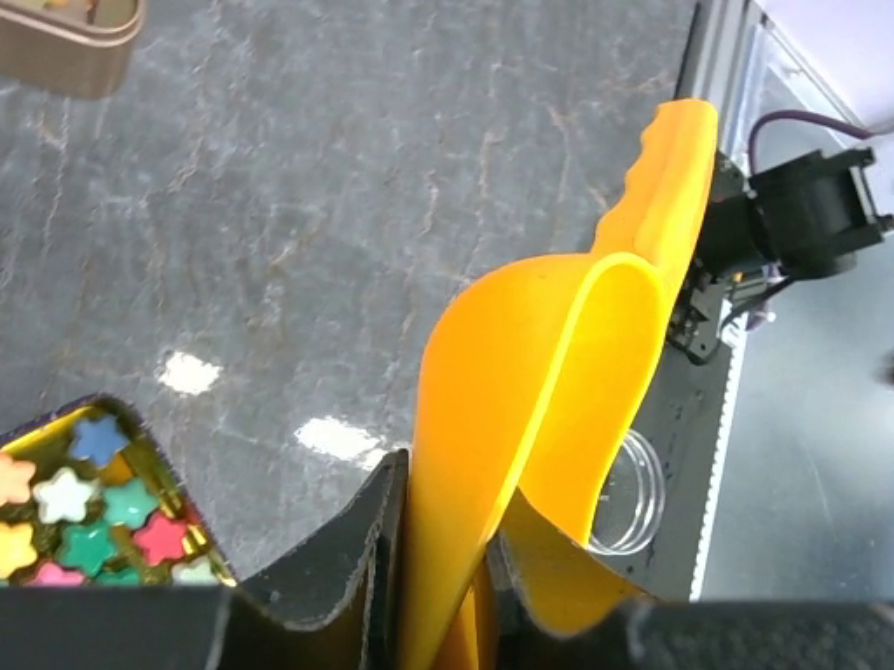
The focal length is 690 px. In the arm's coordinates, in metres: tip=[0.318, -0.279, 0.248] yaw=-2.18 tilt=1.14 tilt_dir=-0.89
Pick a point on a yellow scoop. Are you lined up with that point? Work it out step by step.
Yellow scoop: at (540, 358)
Where the gripper would land if lowered straight down: (211, 489)
Gap right in the picture ≈ -0.003 m
Gap up in the picture ≈ 0.016 m
Picture right, in the arm's axes = (cos(yaw), sin(yaw)) = (cos(-2.18), sin(-2.18)) = (-0.572, -0.820)
Picture up, in the arm's axes = (-sin(yaw), cos(yaw)) = (0.820, -0.572)
Move = gap right × picture right + gap up × picture up = -0.003 × (-0.572, -0.820) + 0.016 × (0.820, -0.572) = (0.015, -0.007) m
New position = tip + move = (0.318, -0.279) + (0.015, -0.007) = (0.333, -0.286) m
Length of the move = √(0.015² + (-0.007)²) = 0.017 m
Lined up (within 0.02 m)? 0.017 < 0.02, so yes
